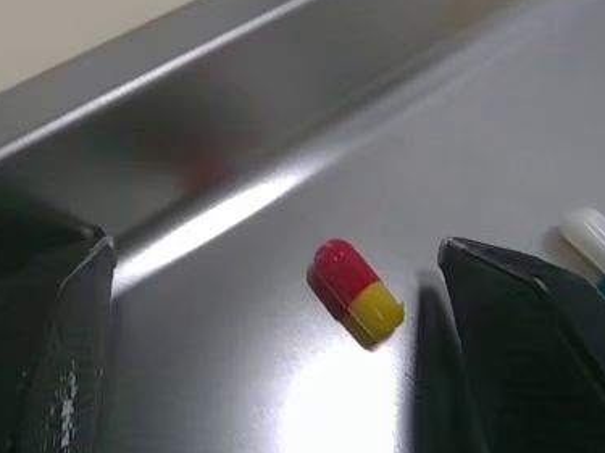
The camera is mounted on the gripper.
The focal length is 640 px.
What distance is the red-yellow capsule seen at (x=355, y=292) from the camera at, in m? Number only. 0.111
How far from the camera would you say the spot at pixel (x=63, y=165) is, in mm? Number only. 88
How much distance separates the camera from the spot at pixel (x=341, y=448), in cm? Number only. 10.3
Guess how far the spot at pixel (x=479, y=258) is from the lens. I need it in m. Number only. 0.101
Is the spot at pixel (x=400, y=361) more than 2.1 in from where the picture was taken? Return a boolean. true
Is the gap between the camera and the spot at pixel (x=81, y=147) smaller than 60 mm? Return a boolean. false
